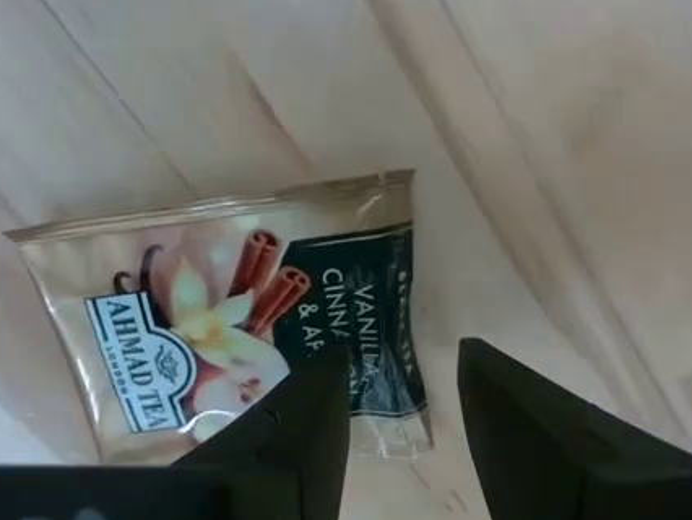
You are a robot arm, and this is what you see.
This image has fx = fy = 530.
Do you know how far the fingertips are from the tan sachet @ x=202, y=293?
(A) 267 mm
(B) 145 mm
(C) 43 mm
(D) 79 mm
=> C
